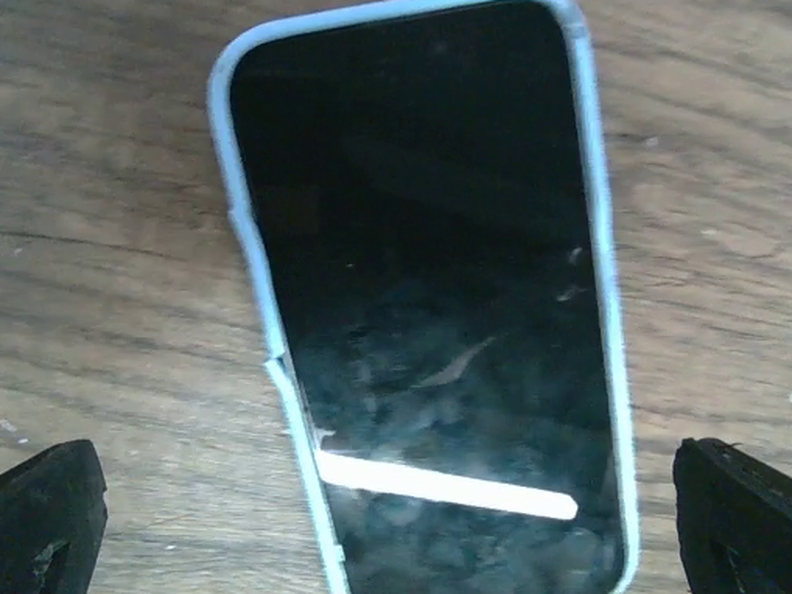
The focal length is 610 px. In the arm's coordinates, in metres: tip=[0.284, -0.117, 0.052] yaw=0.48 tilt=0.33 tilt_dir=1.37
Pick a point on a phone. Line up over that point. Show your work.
Phone: pixel (410, 142)
Spot straight below the gripper: (349, 387)
Offset right in the picture ≈ 0.012 m
Offset up in the picture ≈ 0.052 m
Picture right, in the arm's axes = (cos(yaw), sin(yaw)) = (cos(0.48), sin(0.48)) = (0.887, 0.462)
Picture up, in the arm's axes = (-sin(yaw), cos(yaw)) = (-0.462, 0.887)
Move = offset right · picture right + offset up · picture up = 0.012 · (0.887, 0.462) + 0.052 · (-0.462, 0.887) = (-0.013, 0.052) m
Goal = tip + move = (0.284, -0.117) + (-0.013, 0.052) = (0.271, -0.065) m
Length of the move = √((-0.013)² + 0.052²) = 0.054 m
Lined up already (within 0.02 m)? 0.054 ≥ 0.02, so no
